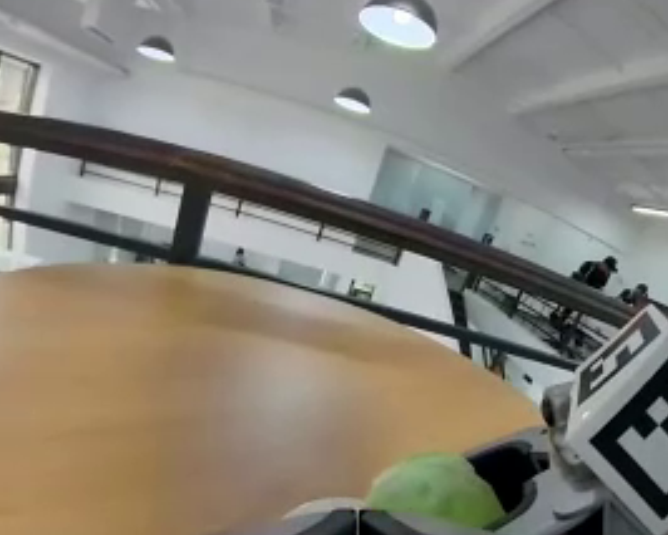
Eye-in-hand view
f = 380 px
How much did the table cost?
Can't tell from the photo
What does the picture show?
A tilted view of a wooden table beside a railing in a large white indoor space, with a rounded green object and a black-and-white patterned marker near the gripper.
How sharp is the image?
Somewhat blurry and low resolution
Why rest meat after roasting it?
Resting helps the meat keep its juices when it's cut.
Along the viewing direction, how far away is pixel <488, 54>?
5.15 m
